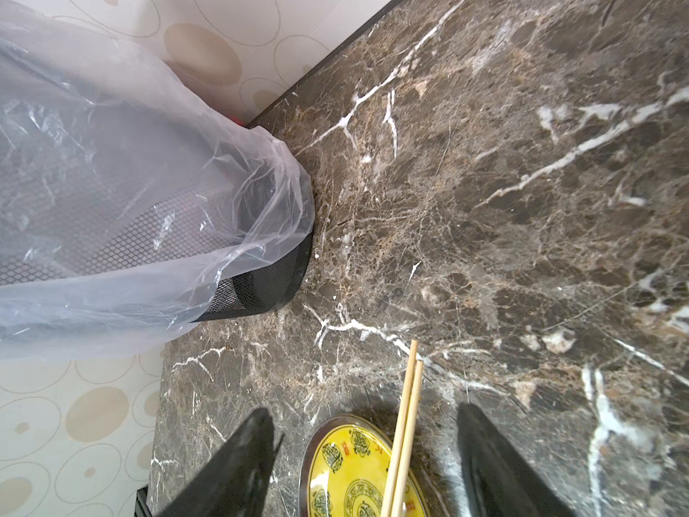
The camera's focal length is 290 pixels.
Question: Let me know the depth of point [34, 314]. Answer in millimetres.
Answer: 193 millimetres

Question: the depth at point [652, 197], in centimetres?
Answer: 14.1 centimetres

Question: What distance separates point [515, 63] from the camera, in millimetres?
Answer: 202 millimetres

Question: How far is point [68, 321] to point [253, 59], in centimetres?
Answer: 40.4 centimetres

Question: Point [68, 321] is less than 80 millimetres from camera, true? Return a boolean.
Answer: false

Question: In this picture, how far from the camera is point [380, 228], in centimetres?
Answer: 27.5 centimetres

